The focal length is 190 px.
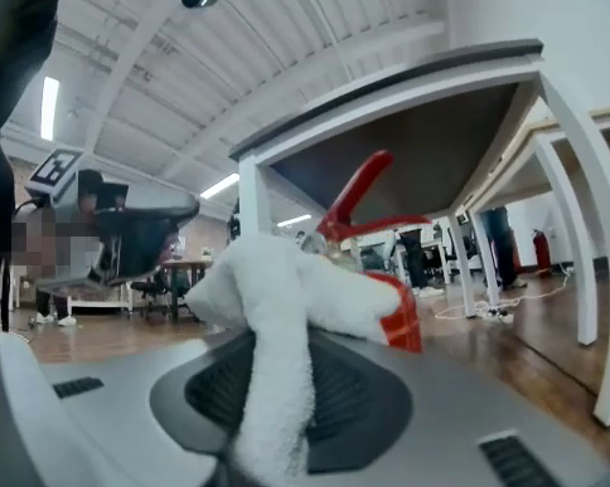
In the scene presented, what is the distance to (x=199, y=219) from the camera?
4.697 m

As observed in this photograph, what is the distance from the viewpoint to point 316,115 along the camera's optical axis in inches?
13.93

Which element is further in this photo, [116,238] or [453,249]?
[453,249]

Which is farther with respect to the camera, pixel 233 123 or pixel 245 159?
pixel 233 123

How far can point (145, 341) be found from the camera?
45.86 inches

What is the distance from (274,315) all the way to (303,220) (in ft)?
16.766

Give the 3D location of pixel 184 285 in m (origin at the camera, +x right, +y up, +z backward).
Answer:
(-2.202, -0.799, -3.082)

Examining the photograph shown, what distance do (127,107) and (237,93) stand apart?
70.17 inches

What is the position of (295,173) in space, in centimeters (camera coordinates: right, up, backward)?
(-2.7, 21.9, -56.6)

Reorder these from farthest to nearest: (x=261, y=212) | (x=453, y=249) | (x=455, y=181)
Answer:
(x=453, y=249) > (x=455, y=181) > (x=261, y=212)

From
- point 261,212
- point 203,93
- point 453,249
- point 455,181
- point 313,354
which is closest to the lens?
point 313,354

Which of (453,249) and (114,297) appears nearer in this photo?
(114,297)

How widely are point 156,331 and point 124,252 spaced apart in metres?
2.095

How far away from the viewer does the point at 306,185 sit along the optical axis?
66.6cm

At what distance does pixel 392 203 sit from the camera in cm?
96.1

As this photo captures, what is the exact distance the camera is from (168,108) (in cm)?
210.3

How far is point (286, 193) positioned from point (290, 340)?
575mm

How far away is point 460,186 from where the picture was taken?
82.0 cm

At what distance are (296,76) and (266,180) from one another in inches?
96.86

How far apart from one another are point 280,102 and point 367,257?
174.47 inches

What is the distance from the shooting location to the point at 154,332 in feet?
4.818

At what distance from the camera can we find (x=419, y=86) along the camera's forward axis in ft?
0.864

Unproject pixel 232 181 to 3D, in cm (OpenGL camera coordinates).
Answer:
(-142.7, 122.4, -347.1)
